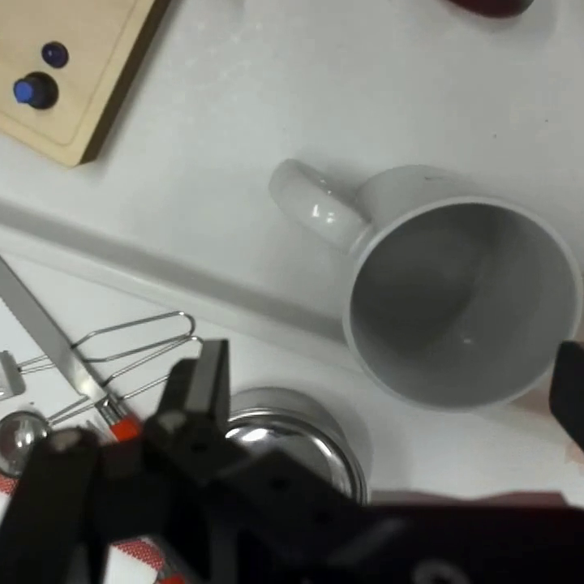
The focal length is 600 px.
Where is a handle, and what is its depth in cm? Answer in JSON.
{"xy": [310, 203], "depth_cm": 22.2}
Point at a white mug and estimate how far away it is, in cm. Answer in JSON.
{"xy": [461, 315], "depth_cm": 29.0}
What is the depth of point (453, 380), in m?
0.236
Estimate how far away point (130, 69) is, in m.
0.270
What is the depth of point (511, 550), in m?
0.087
